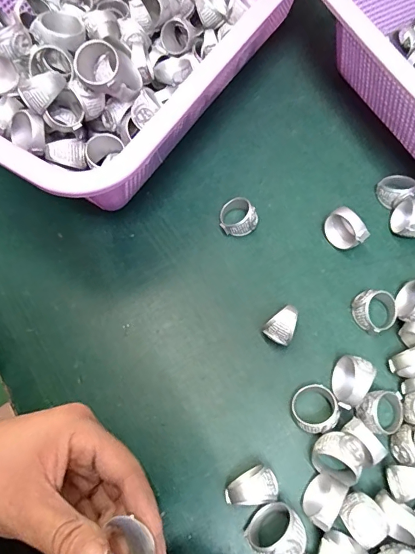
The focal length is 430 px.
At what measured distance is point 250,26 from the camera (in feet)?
0.86

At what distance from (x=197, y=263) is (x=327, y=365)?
0.11m

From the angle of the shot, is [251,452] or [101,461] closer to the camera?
[101,461]

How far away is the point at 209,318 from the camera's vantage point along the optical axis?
276 millimetres

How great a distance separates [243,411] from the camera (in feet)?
0.83

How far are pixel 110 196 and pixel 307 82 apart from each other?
0.649ft

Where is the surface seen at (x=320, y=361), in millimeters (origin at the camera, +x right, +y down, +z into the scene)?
(70, 52, 263)

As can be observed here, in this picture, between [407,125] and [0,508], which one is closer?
[0,508]

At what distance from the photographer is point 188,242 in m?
0.30

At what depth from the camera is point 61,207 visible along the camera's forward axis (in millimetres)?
311

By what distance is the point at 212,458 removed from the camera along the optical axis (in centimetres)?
24.4

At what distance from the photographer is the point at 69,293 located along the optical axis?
284 millimetres

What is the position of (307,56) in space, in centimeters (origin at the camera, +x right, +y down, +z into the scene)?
(8.5, -18.7, 36.1)

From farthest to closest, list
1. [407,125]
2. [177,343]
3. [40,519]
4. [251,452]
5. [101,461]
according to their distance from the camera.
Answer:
[407,125]
[177,343]
[251,452]
[101,461]
[40,519]

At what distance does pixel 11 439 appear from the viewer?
0.19 meters

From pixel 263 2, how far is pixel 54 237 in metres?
0.21

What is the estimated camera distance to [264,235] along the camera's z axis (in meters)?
0.30

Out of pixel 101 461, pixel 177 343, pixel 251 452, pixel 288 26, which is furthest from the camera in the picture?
pixel 288 26

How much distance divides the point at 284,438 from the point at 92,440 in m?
0.11

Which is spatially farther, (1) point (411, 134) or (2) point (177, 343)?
(1) point (411, 134)

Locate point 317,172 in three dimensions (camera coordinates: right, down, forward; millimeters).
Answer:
(82, -78, 317)

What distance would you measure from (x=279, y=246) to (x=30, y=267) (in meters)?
0.17

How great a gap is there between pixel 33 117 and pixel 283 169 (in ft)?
0.57
